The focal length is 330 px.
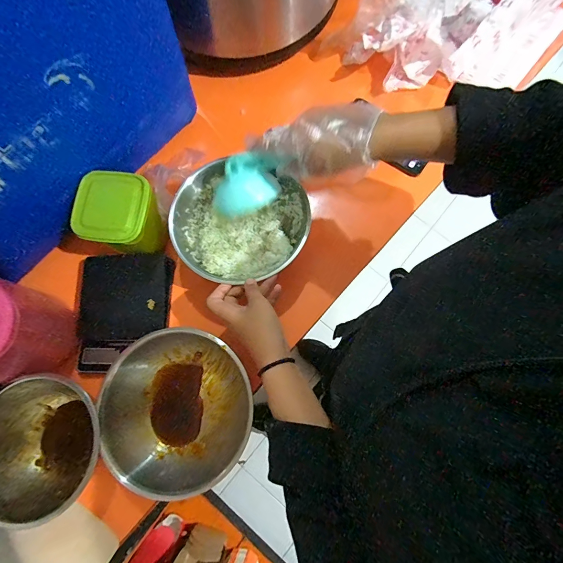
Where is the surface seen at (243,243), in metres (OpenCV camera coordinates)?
(-0.057, -0.059, 0.503)

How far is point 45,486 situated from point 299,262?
0.473 m

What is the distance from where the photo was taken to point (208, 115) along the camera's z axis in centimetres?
59.8

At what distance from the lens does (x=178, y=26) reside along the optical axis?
1.766 ft

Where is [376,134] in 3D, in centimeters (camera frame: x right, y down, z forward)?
(9.7, -15.0, 33.5)

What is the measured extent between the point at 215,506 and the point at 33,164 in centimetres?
113.0

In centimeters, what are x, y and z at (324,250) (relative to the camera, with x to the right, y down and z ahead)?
(6.8, -5.0, 52.5)

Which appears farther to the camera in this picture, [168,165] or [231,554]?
[231,554]

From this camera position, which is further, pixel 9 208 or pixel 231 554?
pixel 231 554

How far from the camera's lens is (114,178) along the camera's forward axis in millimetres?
454

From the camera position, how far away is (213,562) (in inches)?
36.03

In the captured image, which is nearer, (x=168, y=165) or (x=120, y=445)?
(x=120, y=445)

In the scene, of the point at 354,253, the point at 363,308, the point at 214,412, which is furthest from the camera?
the point at 363,308

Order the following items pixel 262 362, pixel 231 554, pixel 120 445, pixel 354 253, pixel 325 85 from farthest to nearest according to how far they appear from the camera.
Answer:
pixel 231 554 > pixel 325 85 > pixel 354 253 > pixel 120 445 > pixel 262 362

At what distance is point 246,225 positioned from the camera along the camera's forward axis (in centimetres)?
52.2

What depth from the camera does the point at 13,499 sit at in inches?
16.54

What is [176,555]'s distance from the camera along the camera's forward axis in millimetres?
967

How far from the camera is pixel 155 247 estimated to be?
49.0cm

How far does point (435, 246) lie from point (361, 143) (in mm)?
1169

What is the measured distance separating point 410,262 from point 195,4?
116.7 centimetres

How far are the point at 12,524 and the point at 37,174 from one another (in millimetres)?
419

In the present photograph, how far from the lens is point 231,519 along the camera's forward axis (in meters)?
1.106

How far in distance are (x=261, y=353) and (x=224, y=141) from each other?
0.399 metres
